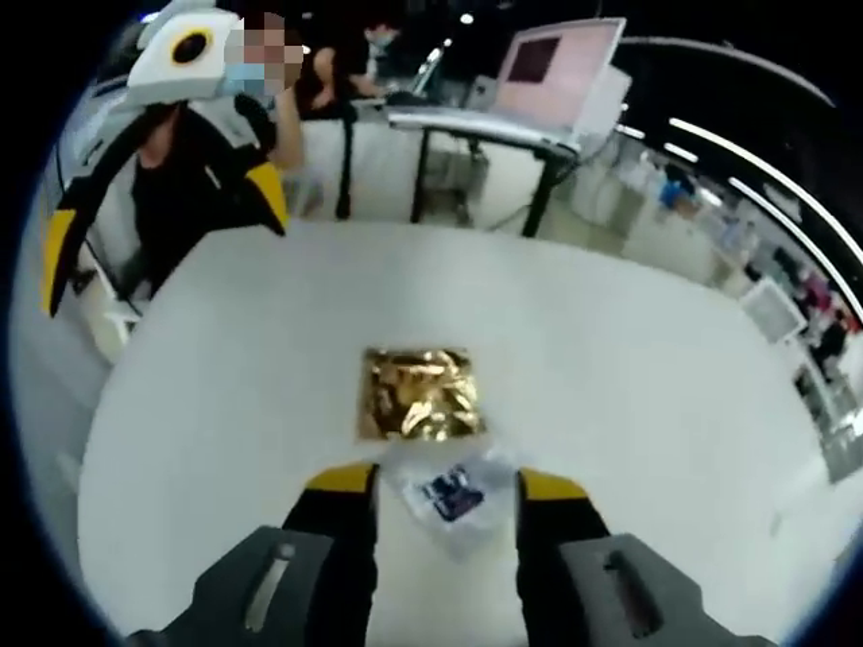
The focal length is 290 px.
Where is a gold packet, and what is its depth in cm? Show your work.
Location: (418, 391)
Opposite edges: (362, 394), (476, 394)
Size in pixels = 476 - 362 = 114 px
Physical size ~ 6.4 cm
Depth = focal length * physical size / size in pixels = 290 * 6.4 / 114 = 16.3 cm
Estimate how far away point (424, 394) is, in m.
0.153
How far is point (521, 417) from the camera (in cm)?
15.7
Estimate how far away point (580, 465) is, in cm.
13.8
